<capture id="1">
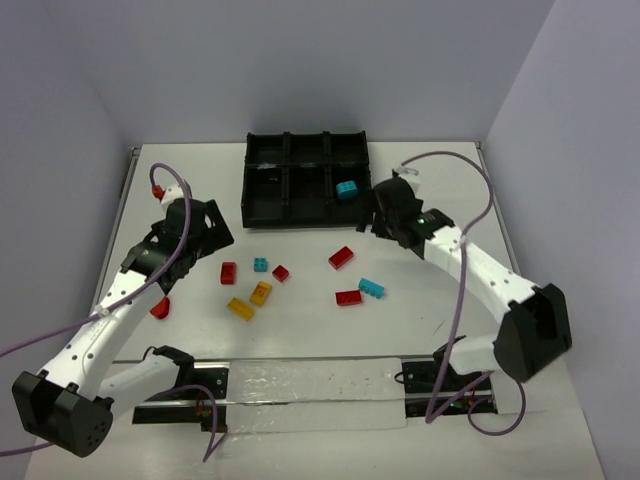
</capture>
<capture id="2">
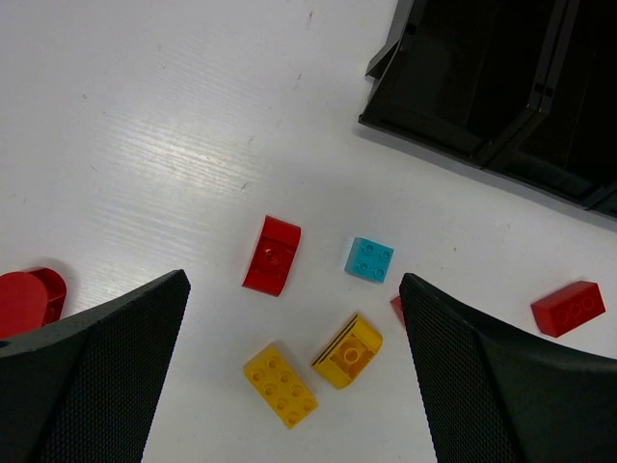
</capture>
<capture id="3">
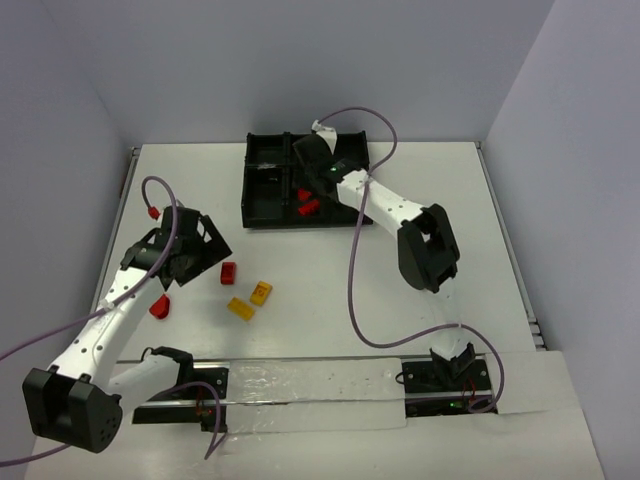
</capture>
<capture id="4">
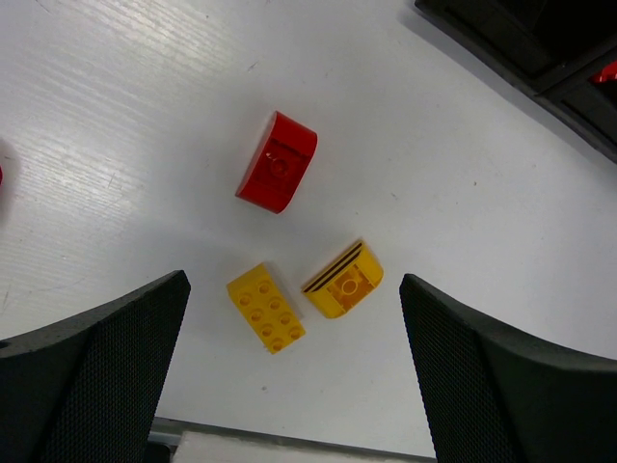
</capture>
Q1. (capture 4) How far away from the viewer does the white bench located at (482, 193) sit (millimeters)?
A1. 323 millimetres.

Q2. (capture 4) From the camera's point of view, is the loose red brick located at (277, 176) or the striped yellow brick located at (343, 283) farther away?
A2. The striped yellow brick.

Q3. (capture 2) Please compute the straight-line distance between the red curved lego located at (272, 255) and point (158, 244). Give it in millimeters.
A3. 93 millimetres.

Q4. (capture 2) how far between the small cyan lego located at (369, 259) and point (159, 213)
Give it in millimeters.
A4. 178 millimetres.

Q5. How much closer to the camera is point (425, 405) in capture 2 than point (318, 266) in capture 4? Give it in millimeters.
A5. 179 millimetres.

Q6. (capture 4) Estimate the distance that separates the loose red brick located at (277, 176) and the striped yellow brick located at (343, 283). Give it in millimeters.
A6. 98 millimetres.

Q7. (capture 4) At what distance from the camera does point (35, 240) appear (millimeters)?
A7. 233 millimetres.

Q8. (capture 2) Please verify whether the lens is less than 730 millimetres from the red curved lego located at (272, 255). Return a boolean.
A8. True

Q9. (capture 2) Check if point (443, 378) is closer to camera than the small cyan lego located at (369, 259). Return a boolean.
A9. True

